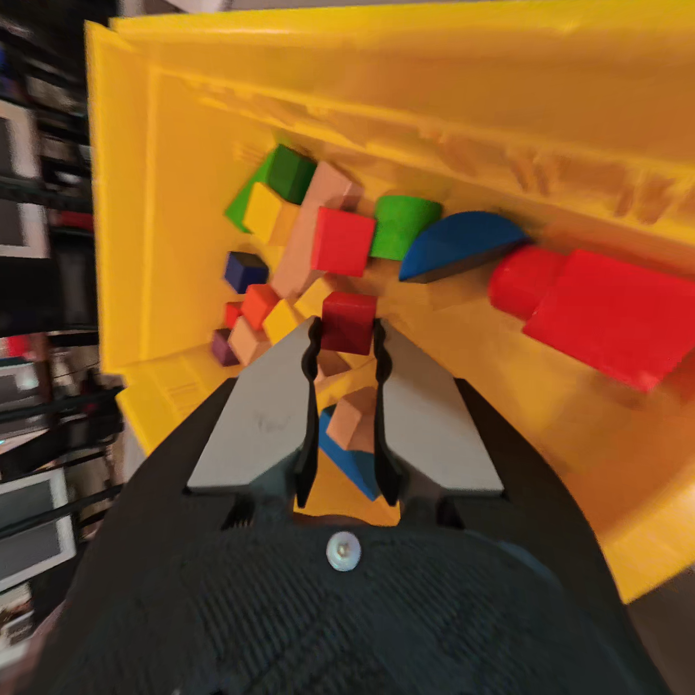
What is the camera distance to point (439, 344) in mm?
160

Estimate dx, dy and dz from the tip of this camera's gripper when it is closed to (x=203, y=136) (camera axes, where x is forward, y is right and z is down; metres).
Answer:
(0.035, -0.092, -0.122)

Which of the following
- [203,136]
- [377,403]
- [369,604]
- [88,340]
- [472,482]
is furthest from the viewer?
[88,340]

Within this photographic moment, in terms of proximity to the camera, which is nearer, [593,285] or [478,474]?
[478,474]

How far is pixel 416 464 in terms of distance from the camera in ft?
0.223

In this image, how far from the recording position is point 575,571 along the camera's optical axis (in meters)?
0.051

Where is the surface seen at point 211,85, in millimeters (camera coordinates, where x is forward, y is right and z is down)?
(132, -62, -119)

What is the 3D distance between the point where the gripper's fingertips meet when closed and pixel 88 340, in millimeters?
2879

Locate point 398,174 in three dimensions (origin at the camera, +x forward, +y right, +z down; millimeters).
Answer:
(129, 23, -77)

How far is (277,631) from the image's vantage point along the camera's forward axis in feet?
0.135

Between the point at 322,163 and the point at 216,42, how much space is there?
0.088 meters

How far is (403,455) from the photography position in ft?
0.229

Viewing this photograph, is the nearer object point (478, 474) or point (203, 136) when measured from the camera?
point (478, 474)

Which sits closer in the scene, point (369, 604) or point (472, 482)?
point (369, 604)

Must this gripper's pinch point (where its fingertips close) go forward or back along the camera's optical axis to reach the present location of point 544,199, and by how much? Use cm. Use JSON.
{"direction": "back", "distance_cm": 7.0}

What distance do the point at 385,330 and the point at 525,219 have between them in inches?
2.48

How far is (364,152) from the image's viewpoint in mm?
117

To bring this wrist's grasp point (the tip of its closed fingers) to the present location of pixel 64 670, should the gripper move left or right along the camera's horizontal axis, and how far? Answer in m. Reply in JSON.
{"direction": "left", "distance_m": 0.039}

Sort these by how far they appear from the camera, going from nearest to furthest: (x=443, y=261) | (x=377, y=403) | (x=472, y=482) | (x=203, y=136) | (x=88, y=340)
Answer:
(x=472, y=482) < (x=377, y=403) < (x=443, y=261) < (x=203, y=136) < (x=88, y=340)

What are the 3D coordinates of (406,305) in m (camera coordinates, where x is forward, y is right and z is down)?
(0.169, 0.034, -0.024)

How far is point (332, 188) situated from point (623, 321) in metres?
0.148

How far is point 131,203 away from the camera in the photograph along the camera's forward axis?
0.607ft

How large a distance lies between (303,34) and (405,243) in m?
0.091

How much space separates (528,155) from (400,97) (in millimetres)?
33

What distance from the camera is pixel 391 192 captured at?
16.1 centimetres

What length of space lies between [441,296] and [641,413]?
92mm

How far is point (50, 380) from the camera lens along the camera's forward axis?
6.632 feet
